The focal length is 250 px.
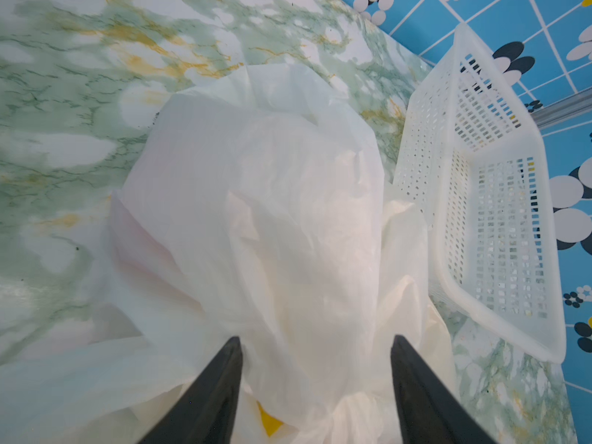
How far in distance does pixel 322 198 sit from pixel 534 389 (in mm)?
603

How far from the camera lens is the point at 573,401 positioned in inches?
20.36

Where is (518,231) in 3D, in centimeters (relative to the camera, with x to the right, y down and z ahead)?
(34.0, 1.4, 35.3)

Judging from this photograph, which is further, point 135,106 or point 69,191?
point 135,106

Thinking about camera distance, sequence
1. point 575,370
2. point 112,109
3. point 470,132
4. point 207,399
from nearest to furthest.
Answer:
point 207,399, point 112,109, point 470,132, point 575,370

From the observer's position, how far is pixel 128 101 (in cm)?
19.6

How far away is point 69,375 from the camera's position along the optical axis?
0.161 meters

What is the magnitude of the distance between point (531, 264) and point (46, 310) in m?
0.504

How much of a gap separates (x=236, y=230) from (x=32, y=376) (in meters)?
0.156

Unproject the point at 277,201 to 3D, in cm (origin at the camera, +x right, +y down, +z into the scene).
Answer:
(-0.6, -0.8, 9.4)

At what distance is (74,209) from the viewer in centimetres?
17.4

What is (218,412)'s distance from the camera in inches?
2.94

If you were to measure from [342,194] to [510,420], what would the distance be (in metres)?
0.507

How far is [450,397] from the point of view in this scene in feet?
0.209

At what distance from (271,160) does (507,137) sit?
49.4 centimetres

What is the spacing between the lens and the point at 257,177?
3.80 inches

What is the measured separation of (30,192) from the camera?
166 millimetres

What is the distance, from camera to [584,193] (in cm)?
52.0

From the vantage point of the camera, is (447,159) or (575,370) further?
(575,370)

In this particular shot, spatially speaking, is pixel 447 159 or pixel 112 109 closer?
pixel 112 109

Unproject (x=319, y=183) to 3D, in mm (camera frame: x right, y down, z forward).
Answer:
(10, -14, 94)

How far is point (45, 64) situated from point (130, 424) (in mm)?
225

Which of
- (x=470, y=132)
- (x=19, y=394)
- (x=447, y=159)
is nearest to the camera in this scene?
(x=19, y=394)
